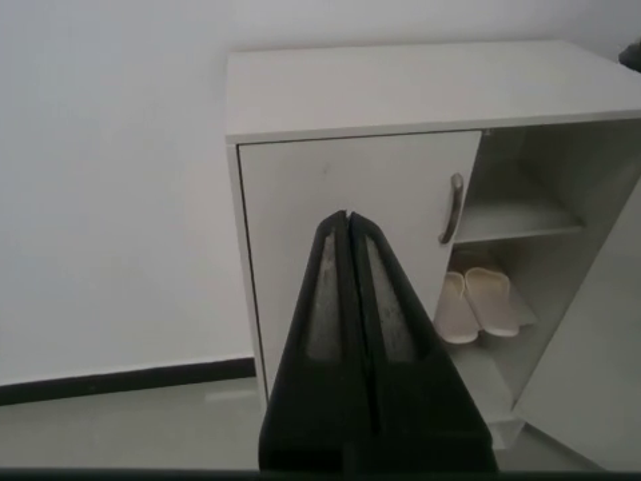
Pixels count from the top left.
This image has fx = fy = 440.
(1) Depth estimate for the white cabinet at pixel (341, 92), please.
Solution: About 49.4 centimeters.
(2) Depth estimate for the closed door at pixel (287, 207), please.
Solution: About 46.8 centimeters.
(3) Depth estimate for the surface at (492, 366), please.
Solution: About 93.2 centimeters.
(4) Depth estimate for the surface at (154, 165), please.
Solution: About 69.4 centimeters.
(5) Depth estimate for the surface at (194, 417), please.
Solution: About 97.2 centimeters.
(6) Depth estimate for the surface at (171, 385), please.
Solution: About 102.2 centimeters.
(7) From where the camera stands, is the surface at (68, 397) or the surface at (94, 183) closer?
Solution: The surface at (94, 183).
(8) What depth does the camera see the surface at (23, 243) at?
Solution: About 73.8 centimeters.
